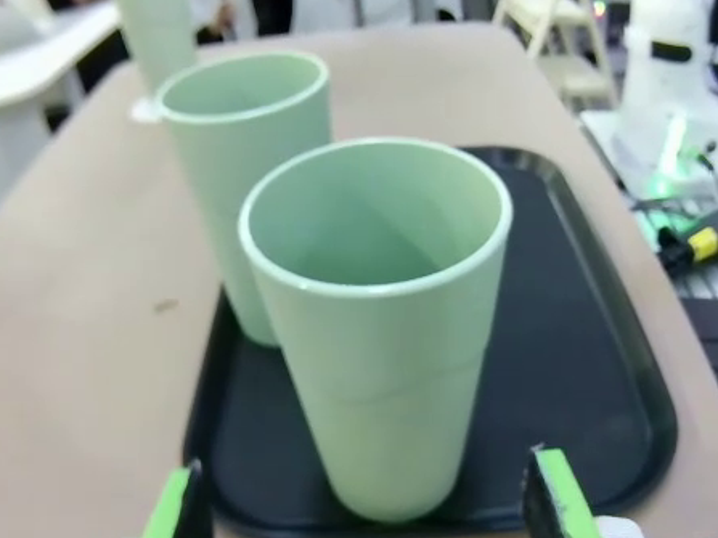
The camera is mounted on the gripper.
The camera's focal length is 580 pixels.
Input: In three-dimensional space, how far apart are the spot at pixel [564, 272] and the spot at pixel [55, 307]? Roughly is fine. Don't use digits.
Output: Thirty-seven centimetres
Input: How far is the spot at pixel [381, 196] from where the picture was taken? Roughly is fine. Don't use digits.
Output: Twenty-three centimetres
Input: Could you work out the distance between the spot at pixel [490, 432] and the spot at pixel [439, 440]? Roughly is fine. Don't use digits.
Output: Nine centimetres
Input: camera to the spot at pixel [110, 89] longer than camera to the spot at pixel [490, 432]? True or false?
Output: True
Input: Does the spot at pixel [564, 272] or the spot at pixel [439, 440] sit farther from the camera?
Output: The spot at pixel [564, 272]
Input: Tell me the distance from the viewpoint to the spot at pixel [458, 161]. Roughly is fine. Don't use digits.
Output: Twenty-one centimetres
